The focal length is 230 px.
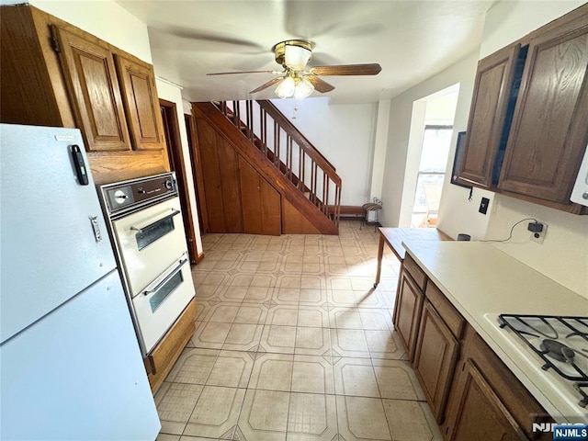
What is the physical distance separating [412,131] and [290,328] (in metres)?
3.13

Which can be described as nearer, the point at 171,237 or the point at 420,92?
the point at 171,237

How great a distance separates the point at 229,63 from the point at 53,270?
224cm

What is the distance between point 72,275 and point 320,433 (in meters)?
1.54

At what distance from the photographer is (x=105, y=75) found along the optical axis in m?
1.25

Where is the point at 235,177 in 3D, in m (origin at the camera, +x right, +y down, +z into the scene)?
(-1.03, -0.76, 4.14)

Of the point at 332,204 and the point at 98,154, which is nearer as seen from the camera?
the point at 98,154

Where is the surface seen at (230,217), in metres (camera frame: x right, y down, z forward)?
(-1.21, -0.06, 4.43)

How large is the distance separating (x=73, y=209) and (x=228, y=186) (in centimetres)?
339

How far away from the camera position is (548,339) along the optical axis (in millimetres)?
880

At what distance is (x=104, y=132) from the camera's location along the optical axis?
48.6 inches

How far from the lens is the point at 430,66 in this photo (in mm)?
2459

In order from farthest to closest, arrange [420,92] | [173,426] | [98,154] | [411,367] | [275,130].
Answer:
[275,130] > [420,92] > [411,367] > [173,426] > [98,154]

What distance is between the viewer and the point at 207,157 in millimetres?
4098

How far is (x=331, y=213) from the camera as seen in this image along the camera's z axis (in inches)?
197

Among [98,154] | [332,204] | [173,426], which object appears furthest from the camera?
[332,204]

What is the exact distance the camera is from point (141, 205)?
55.0 inches

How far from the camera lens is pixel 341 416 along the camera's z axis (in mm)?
1487

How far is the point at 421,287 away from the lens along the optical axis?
155 cm

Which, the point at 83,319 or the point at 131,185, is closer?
the point at 83,319

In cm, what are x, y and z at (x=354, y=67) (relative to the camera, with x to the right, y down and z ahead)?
(46, -118, 180)

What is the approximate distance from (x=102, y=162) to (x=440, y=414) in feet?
7.61

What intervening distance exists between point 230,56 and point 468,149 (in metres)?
2.08
